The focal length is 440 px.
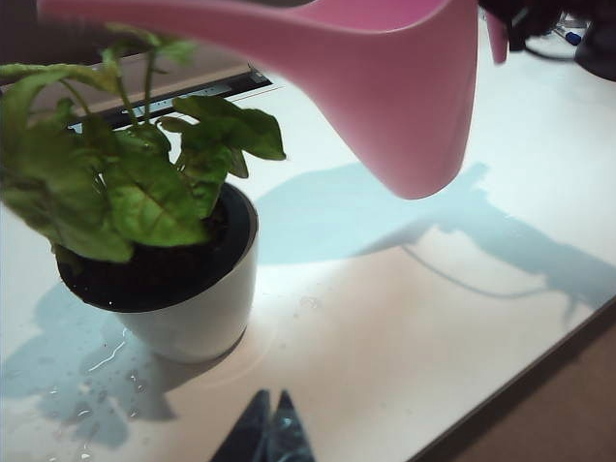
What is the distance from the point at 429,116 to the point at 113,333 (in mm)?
335

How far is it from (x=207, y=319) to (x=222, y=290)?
31mm

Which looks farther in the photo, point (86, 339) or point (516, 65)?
point (516, 65)

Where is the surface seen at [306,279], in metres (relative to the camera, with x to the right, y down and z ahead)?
(-0.001, 0.050, 0.452)

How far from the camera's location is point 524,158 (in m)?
0.602

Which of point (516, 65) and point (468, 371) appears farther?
point (516, 65)

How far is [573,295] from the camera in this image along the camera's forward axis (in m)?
0.438

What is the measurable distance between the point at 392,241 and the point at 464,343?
0.137 m

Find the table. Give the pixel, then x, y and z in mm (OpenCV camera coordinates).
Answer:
[406,377], at (85, 126, 377)

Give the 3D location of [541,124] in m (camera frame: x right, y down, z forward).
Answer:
(0.355, -0.162, 0.664)

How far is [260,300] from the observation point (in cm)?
43.4

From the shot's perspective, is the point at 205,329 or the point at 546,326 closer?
the point at 205,329

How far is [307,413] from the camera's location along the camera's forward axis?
35.7 centimetres

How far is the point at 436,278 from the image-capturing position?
0.453m

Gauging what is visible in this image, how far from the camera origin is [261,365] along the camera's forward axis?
385 millimetres

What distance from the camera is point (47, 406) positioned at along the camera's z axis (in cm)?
36.1

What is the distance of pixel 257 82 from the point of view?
749mm

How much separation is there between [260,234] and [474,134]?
0.362 metres
